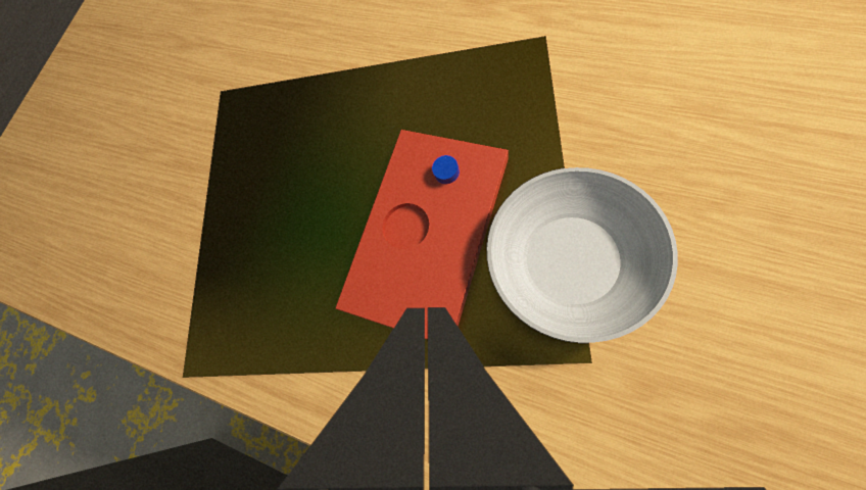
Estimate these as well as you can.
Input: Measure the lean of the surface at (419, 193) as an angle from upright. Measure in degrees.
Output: 90 degrees.
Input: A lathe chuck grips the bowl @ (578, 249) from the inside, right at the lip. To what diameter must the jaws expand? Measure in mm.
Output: 122 mm.
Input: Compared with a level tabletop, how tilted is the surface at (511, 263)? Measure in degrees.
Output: 43 degrees.
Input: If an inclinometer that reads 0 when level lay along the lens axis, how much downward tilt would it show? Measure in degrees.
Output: 71 degrees.
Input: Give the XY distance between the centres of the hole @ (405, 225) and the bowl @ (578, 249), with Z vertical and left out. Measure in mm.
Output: 137 mm.
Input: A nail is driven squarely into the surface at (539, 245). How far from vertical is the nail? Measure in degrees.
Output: 0 degrees.
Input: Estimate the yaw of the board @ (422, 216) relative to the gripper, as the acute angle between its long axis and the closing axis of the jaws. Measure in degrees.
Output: 72 degrees.
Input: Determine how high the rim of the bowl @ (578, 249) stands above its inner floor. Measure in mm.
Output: 29 mm.
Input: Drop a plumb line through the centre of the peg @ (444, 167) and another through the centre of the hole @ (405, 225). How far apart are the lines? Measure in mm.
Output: 58 mm.
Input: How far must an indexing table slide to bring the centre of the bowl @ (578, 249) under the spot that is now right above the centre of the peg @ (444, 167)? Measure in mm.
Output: 126 mm.
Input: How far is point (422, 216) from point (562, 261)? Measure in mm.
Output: 121 mm.
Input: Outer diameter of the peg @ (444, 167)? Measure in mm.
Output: 22 mm.
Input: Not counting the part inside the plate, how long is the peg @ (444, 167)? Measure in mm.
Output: 10 mm.
